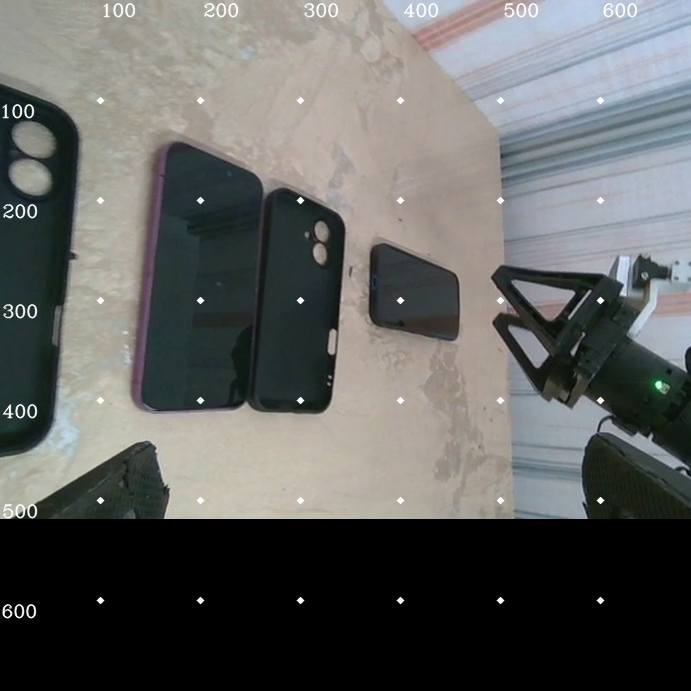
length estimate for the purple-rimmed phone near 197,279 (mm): 147
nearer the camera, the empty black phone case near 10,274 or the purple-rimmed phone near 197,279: empty black phone case
